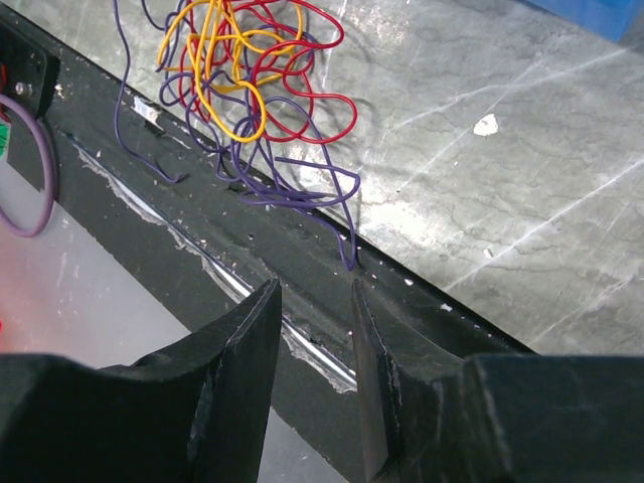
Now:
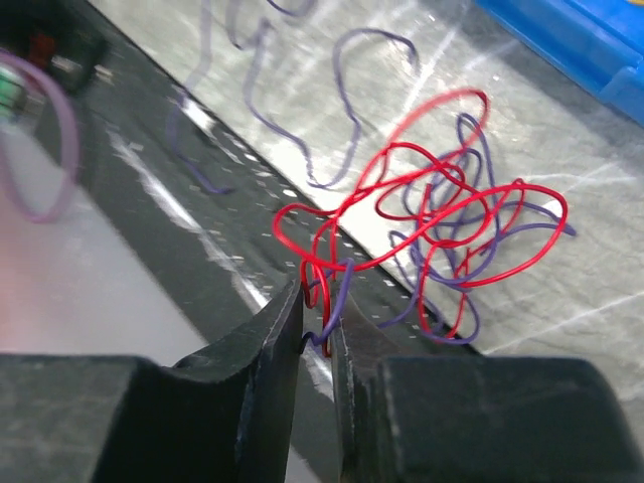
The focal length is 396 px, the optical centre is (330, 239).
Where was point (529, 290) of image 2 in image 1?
[477, 215]
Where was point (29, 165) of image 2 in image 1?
[14, 193]
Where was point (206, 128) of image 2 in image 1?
[154, 120]
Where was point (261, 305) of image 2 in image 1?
[230, 283]
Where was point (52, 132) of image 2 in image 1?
[27, 157]
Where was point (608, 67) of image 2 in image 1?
out of view
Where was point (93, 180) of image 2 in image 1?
[68, 195]
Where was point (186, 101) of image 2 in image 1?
[135, 99]
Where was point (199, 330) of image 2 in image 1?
[180, 320]
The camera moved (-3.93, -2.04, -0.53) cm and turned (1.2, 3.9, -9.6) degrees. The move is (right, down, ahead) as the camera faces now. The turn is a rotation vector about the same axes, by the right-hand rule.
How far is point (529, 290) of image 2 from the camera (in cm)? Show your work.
Match in image 1: (477, 215)
Lens distortion: small
With the camera's turn undone = (477, 215) rotated by (-1.2, -3.9, 9.6) degrees = (448, 246)
Disparity in x = 448 − 529 = -81 px
Pixels from centre = 448 − 330 = 118 px
Depth = (focal length × move right − pixels from centre × move ahead) / disparity = (396 × (-3.93) − 118 × (-0.53)) / (-81) = (-1556.28 − (-62.54)) / (-81) = -1493.74 / (-81) = 18.4 cm
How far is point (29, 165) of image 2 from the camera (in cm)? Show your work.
Match in image 1: (14, 193)
Lens distortion: small
With the camera's turn undone = (14, 193) rotated by (-1.2, -3.9, 9.6) degrees = (-19, 142)
Disparity in x = -19 − 29 = -48 px
Pixels from centre = -19 − 330 = -349 px
Depth = (focal length × move right − pixels from centre × move ahead) / disparity = (396 × (-3.93) − (-349) × (-0.53)) / (-48) = (-1556.28 − 184.97) / (-48) = -1741.25 / (-48) = 36.3 cm
